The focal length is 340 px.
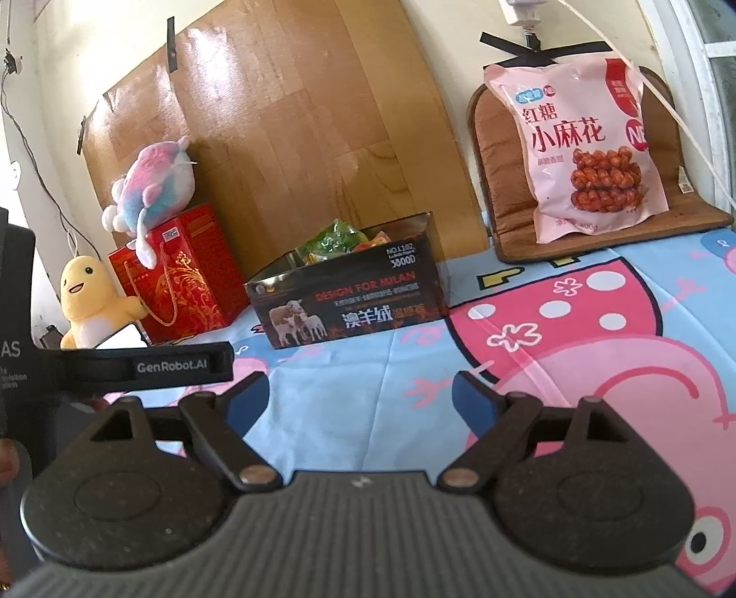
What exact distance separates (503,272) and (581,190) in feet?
0.48

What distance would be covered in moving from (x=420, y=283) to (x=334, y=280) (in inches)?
3.18

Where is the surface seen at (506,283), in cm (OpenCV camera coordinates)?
(15.3, -1.4, 33.6)

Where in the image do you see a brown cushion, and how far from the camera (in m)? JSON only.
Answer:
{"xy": [502, 184], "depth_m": 0.443}

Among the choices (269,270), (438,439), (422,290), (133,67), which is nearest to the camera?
(438,439)

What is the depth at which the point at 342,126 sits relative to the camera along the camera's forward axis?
0.45 meters

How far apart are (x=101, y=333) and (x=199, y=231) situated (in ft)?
0.81

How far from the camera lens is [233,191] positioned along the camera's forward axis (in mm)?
543

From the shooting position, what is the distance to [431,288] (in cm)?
30.7

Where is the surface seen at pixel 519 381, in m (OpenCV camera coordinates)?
(0.105, 0.056, 0.204)

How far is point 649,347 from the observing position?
16.9 centimetres

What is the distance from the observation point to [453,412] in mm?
204

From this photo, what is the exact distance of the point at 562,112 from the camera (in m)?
0.30

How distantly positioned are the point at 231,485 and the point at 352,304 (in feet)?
0.91

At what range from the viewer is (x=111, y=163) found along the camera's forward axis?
561 mm

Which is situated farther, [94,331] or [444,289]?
[94,331]

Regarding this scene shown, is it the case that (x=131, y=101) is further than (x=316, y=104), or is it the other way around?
(x=131, y=101)

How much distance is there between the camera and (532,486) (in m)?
0.05

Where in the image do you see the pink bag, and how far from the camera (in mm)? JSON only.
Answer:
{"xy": [594, 143], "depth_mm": 301}
